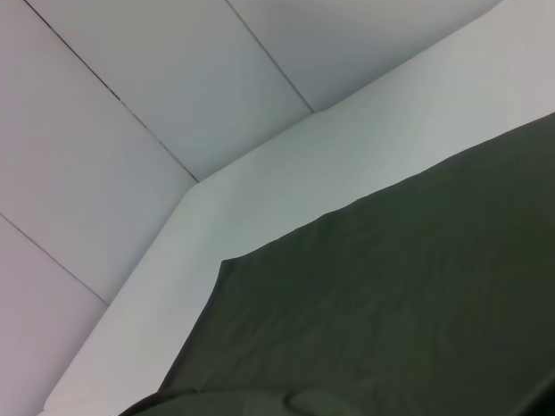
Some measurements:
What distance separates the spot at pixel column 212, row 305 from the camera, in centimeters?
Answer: 70.6
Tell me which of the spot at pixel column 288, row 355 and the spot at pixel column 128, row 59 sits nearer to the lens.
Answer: spot at pixel column 288, row 355
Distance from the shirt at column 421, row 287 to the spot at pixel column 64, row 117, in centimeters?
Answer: 84.5
